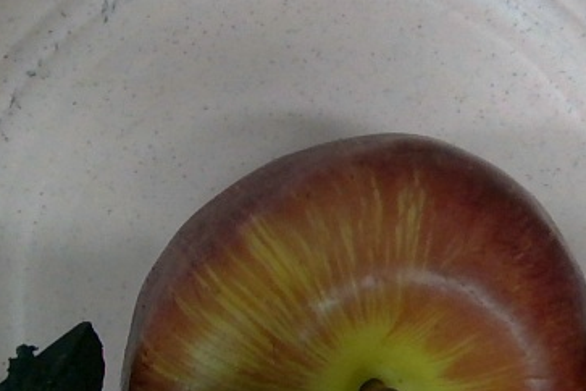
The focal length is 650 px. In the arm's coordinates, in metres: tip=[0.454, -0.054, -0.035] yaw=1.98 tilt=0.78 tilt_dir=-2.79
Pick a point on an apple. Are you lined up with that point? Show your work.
Apple: pixel (364, 382)
Going straight down, the gripper lands at: (368, 346)
Error right in the image ≈ -0.004 m
Error up in the image ≈ -0.006 m
Image right, in the arm's axes = (cos(yaw), sin(yaw)) = (cos(1.98), sin(1.98)) = (-0.398, 0.917)
Image up, in the arm's axes = (-sin(yaw), cos(yaw)) = (-0.917, -0.398)
Move = error right × image right + error up × image up = -0.004 × (-0.398, 0.917) + (-0.006) × (-0.917, -0.398) = (0.007, -0.001) m
Goal = tip + move = (0.454, -0.054) + (0.007, -0.001) = (0.461, -0.055) m
Distance to move = √(0.007² + (-0.001)²) = 0.007 m
Lined up (within 0.02 m)? 0.007 < 0.02, so yes
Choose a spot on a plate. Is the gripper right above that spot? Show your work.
Plate: pixel (273, 10)
Going straight down, the gripper lands at: (368, 346)
Error right in the image ≈ -0.016 m
Error up in the image ≈ 0.084 m
Image right, in the arm's axes = (cos(yaw), sin(yaw)) = (cos(1.98), sin(1.98)) = (-0.398, 0.917)
Image up, in the arm's axes = (-sin(yaw), cos(yaw)) = (-0.917, -0.398)
Move = error right × image right + error up × image up = -0.016 × (-0.398, 0.917) + 0.084 × (-0.917, -0.398) = (-0.071, -0.048) m
Goal = tip + move = (0.454, -0.054) + (-0.071, -0.048) = (0.383, -0.102) m
Distance to move = √((-0.071)² + (-0.048)²) = 0.086 m
Lined up (within 0.02 m)? 0.086 ≥ 0.02, so no
